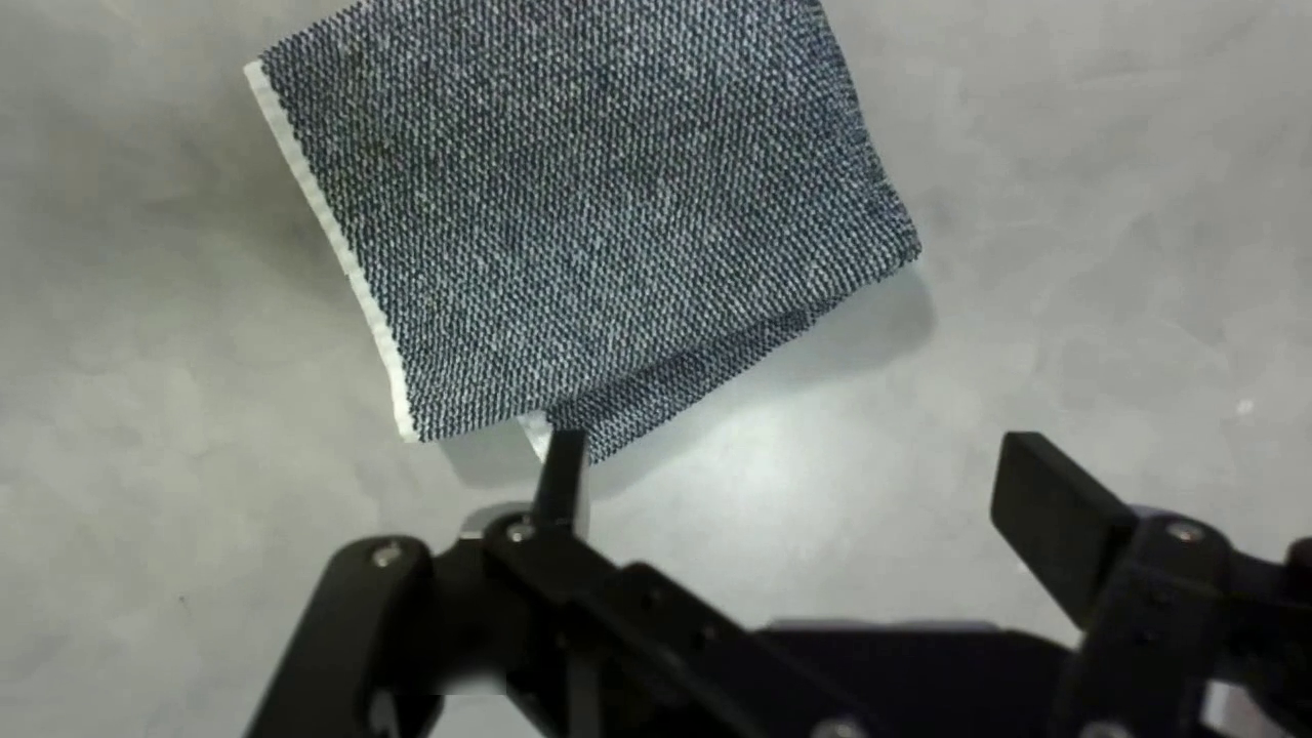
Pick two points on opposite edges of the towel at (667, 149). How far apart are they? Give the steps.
Physical size ≈ 21.3 cm
Opposite edges: (353, 287), (847, 71)
Size in pixels = √((847 - 353)² + (287 - 71)²) = 539 px
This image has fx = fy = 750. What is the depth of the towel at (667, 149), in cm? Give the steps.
Distance = focal length · physical size / size in pixels = 750 · 21.3 / 539 = 29.6 cm
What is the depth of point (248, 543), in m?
0.355
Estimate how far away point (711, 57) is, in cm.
28.4
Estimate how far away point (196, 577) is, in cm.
35.7
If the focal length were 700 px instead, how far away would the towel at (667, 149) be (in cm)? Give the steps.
Distance = focal length · physical size / size in pixels = 700 · 21.3 / 539 = 27.7 cm
